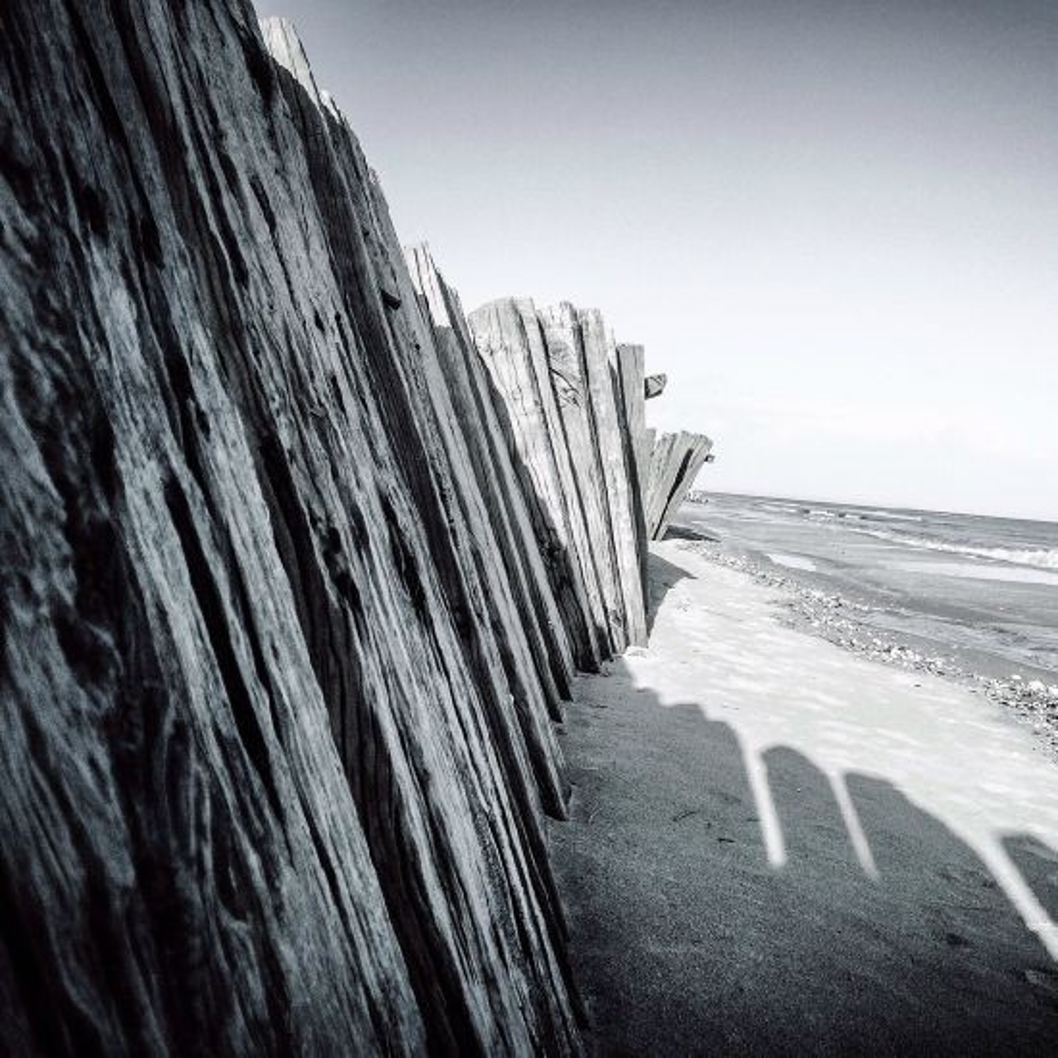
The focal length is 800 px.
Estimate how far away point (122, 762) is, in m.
0.954
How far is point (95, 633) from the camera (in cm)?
95.6
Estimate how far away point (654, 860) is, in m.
2.020
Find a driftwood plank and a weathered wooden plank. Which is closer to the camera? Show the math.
Driftwood plank: at (541, 464), depth ≈ 300.4 cm
Weathered wooden plank: at (495, 478), depth ≈ 241.9 cm
Depths: 241.9 < 300.4
Answer: weathered wooden plank
